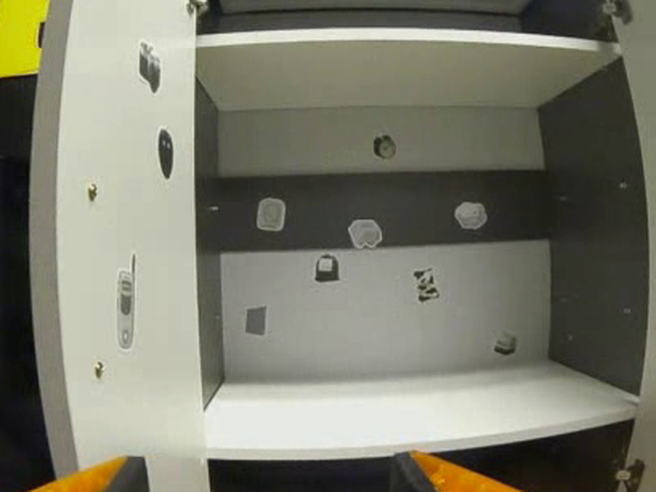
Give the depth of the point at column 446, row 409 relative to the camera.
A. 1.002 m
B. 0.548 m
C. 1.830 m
B.
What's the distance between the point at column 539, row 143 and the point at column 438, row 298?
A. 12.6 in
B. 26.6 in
A.
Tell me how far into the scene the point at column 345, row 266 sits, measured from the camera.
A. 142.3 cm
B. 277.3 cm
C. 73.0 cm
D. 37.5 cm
C.
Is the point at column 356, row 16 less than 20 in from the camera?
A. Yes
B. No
B.
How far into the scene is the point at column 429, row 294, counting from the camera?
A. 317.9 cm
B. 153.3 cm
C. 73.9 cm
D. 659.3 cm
C.
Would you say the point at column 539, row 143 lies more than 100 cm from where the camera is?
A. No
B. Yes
A.
